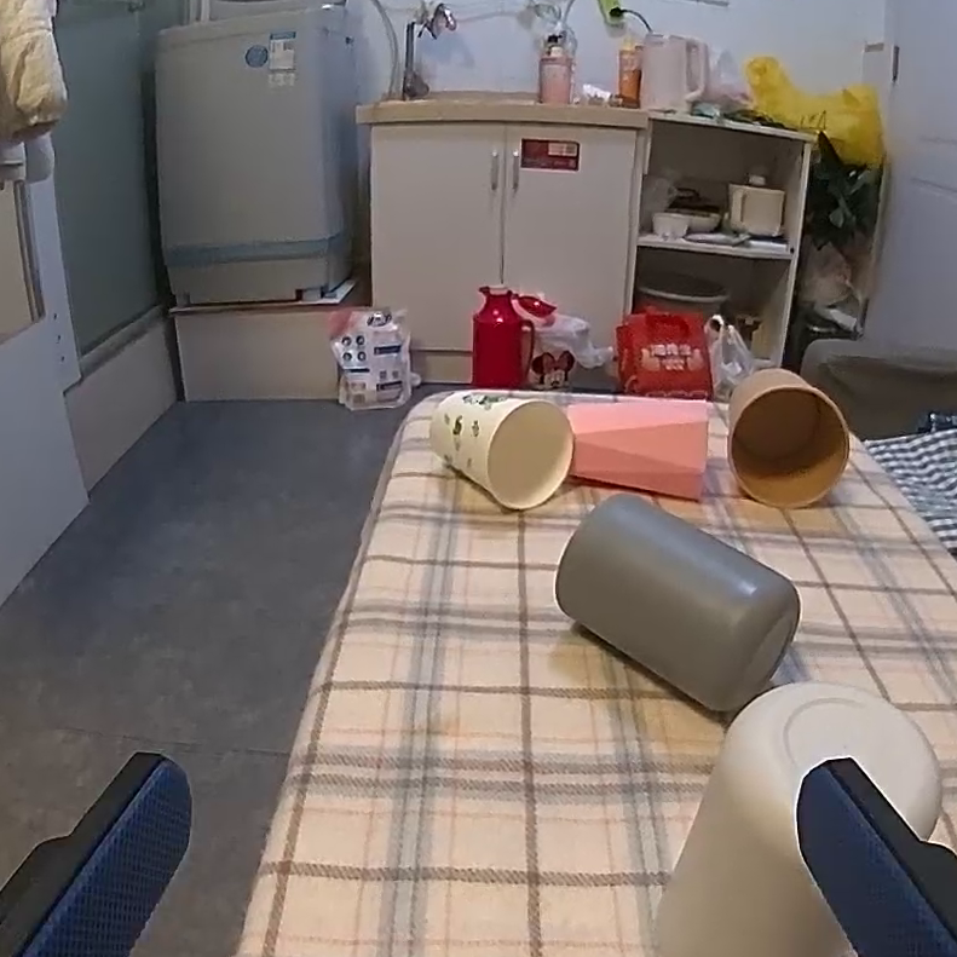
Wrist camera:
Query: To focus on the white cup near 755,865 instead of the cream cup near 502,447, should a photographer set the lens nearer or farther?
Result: nearer
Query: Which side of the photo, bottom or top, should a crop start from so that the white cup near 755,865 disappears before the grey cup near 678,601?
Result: bottom
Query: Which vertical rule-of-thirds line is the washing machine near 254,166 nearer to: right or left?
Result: left
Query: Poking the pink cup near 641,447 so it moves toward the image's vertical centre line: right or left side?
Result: right
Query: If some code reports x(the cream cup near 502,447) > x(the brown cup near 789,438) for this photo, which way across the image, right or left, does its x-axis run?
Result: left
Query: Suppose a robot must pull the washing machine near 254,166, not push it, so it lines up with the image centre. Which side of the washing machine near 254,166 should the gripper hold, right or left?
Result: right
